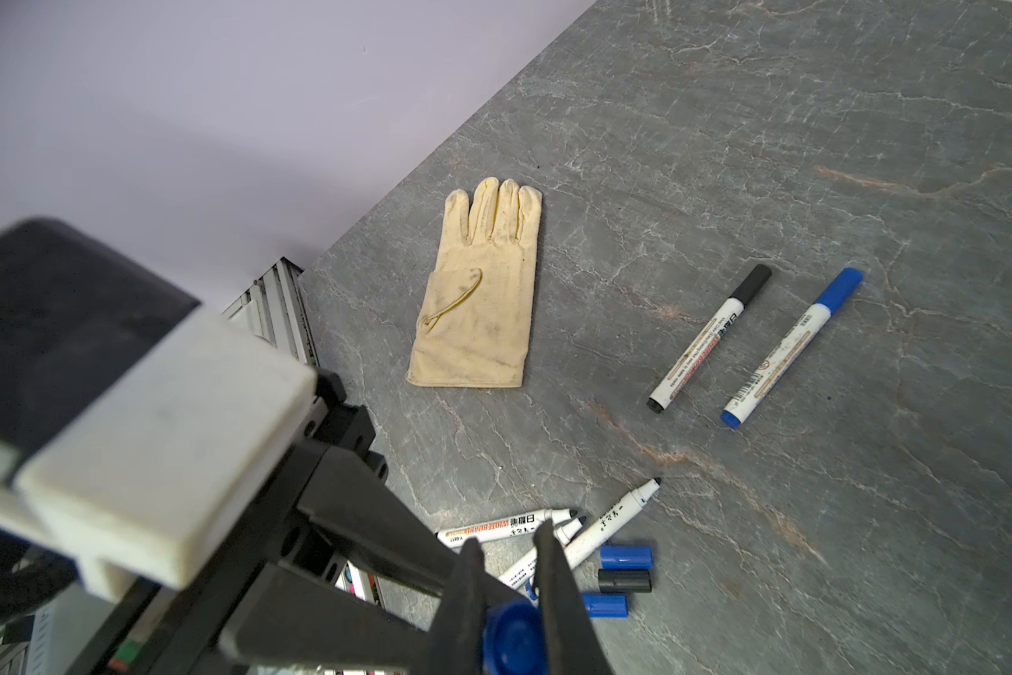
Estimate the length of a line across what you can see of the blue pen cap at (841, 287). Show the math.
Actual size ≈ 3.4 cm
Edges: (825, 306), (857, 269)
Apparent size = √((857 - 825)² + (306 - 269)²) = 49 px
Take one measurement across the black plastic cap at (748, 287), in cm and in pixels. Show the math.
Actual size ≈ 3.4 cm
Edges: (739, 300), (766, 265)
Apparent size = √((766 - 739)² + (300 - 265)²) = 44 px
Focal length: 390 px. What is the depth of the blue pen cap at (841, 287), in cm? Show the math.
Depth = focal length × actual size / apparent size = 390 × 3.4 / 49 = 27.1 cm
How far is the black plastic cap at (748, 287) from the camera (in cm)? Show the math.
Depth = focal length × actual size / apparent size = 390 × 3.4 / 44 = 30.1 cm
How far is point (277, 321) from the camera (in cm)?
56.7
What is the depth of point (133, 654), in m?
0.092
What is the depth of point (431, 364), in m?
0.407
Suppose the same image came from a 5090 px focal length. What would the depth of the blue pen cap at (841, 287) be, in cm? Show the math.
Depth = focal length × actual size / apparent size = 5090 × 3.4 / 49 = 353.2 cm
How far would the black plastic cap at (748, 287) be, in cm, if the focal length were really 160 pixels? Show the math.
Depth = focal length × actual size / apparent size = 160 × 3.4 / 44 = 12.4 cm
